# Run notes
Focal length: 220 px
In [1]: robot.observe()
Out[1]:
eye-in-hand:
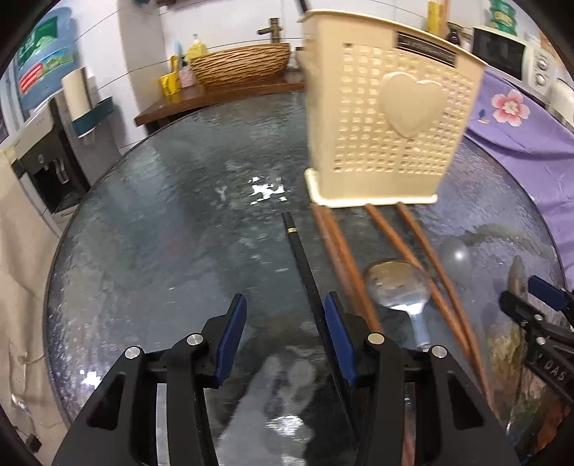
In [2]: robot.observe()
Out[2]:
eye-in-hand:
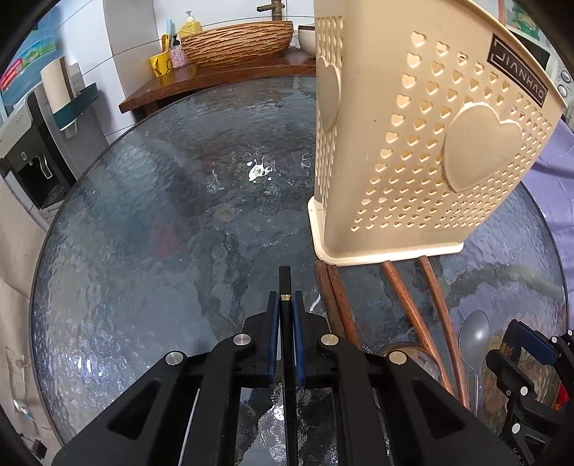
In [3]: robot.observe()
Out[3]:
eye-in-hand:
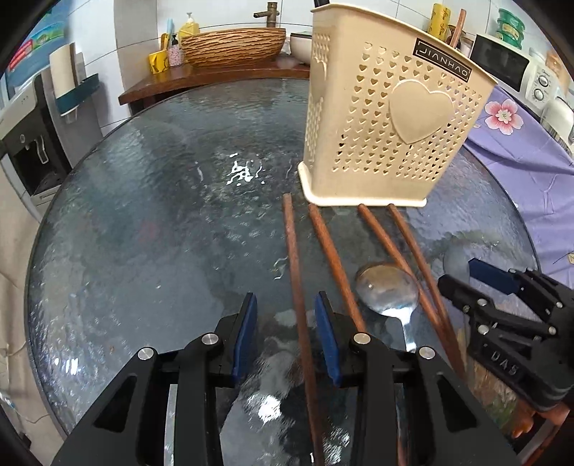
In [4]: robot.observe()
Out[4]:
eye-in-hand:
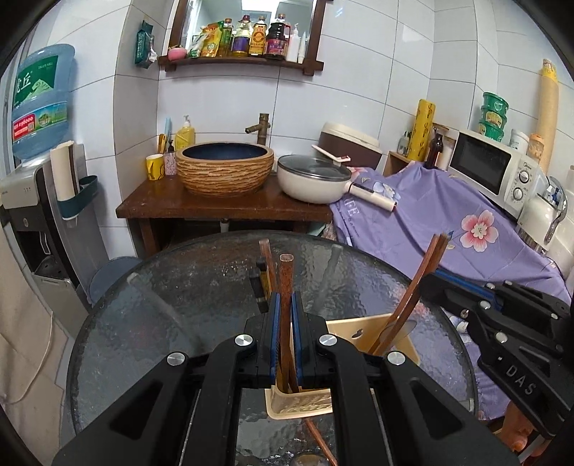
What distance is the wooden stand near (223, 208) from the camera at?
~692mm
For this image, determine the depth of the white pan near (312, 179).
~703mm
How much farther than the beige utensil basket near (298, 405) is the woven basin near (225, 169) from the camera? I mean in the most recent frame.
~476mm
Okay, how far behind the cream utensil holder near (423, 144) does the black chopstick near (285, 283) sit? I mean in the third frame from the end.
~57mm
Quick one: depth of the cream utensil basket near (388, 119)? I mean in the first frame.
~123mm
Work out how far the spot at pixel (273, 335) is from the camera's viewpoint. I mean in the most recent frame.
~86mm
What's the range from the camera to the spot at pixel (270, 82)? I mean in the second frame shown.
~368mm
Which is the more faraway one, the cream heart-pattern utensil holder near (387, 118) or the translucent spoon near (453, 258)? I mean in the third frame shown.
the translucent spoon
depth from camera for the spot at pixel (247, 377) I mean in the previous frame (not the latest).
~109mm
